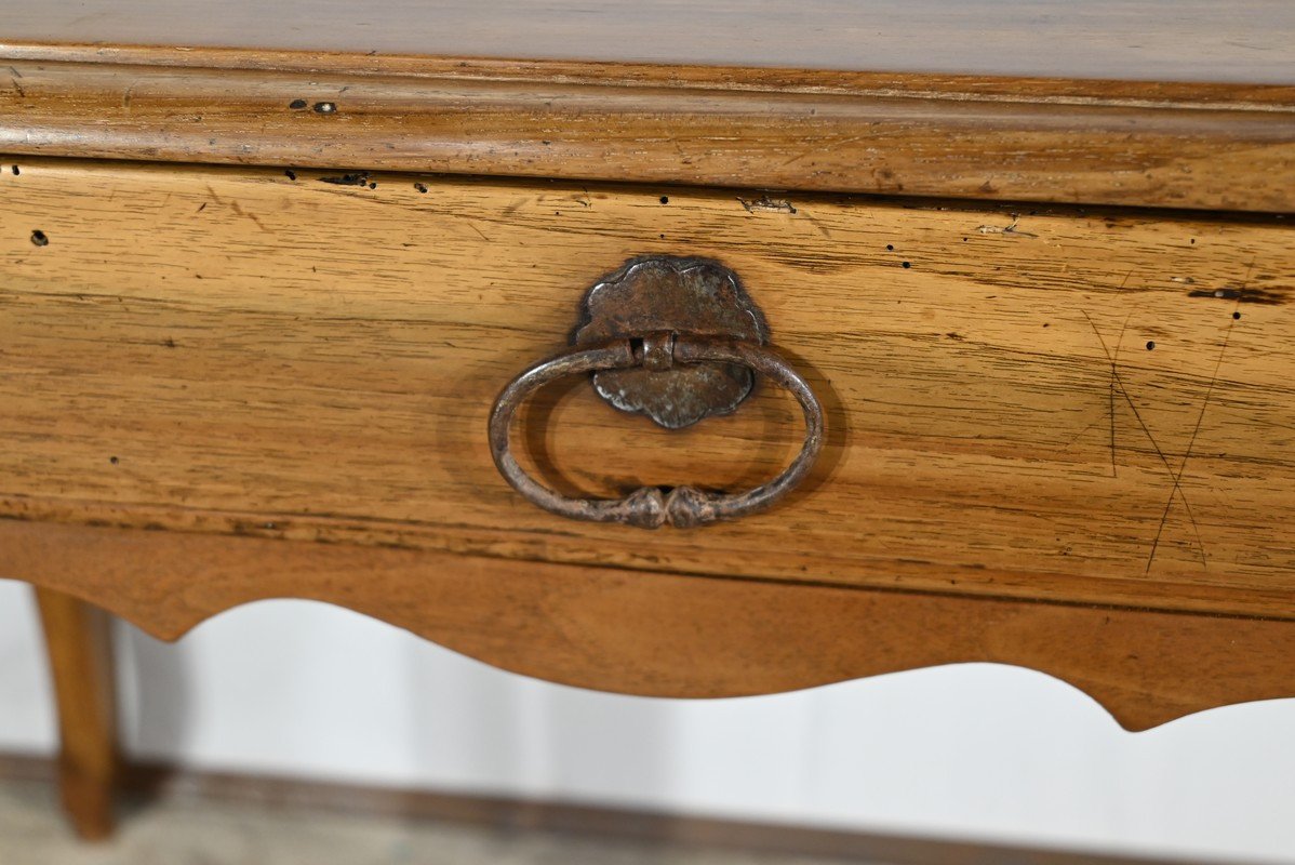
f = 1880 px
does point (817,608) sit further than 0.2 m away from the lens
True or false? True
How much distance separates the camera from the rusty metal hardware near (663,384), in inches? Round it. About 19 in
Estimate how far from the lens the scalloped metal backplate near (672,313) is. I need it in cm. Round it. About 48 cm
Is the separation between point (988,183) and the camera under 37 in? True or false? True
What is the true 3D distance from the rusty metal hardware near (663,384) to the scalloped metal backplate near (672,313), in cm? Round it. About 2 cm
